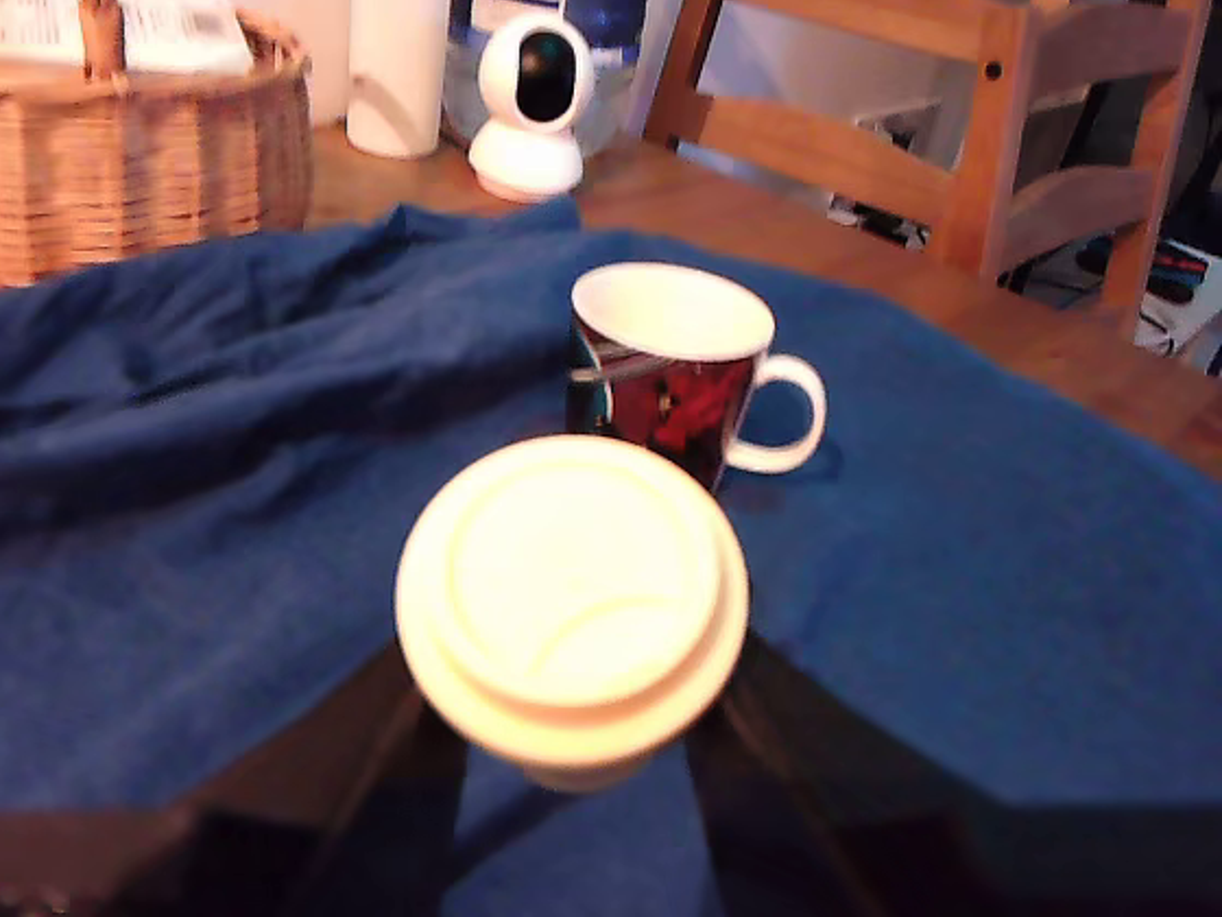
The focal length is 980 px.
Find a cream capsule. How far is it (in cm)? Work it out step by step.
Pixel: (570, 603)
Endpoints: (450, 481), (692, 723)
Size in pixels = √((692 − 450)² + (723 − 481)²) = 342 px
Physical size ≈ 3.4 cm
Depth = focal length × physical size ÷ size in pixels = 980 × 3.4 ÷ 342 = 9.7 cm
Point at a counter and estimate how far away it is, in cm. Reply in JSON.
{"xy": [1048, 339], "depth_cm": 60.8}
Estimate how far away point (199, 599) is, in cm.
32.2
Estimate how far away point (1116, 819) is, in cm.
5.3
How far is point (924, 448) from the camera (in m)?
0.449
